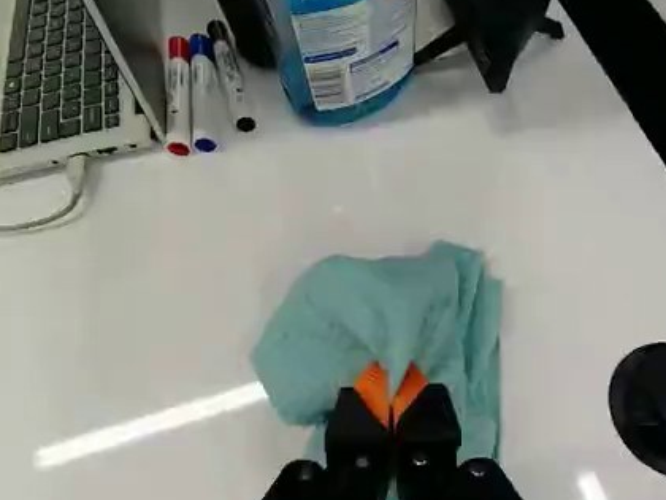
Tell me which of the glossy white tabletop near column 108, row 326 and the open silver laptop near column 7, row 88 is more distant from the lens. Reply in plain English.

Out of the glossy white tabletop near column 108, row 326 and the open silver laptop near column 7, row 88, the one further from the camera is the open silver laptop.

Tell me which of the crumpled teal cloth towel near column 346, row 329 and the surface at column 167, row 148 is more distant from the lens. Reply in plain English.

Out of the crumpled teal cloth towel near column 346, row 329 and the surface at column 167, row 148, the one further from the camera is the surface at column 167, row 148.

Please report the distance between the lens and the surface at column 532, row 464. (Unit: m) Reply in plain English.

From where the picture was taken, the surface at column 532, row 464 is about 0.214 meters away.

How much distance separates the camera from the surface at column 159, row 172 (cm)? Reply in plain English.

From the lens, the surface at column 159, row 172 is about 35.5 centimeters away.

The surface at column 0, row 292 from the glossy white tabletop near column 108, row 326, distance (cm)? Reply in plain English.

The straight-line distance between the surface at column 0, row 292 and the glossy white tabletop near column 108, row 326 is 9.4 centimeters.

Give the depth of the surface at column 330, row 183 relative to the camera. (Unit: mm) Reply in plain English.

The depth of the surface at column 330, row 183 is 329 millimeters.

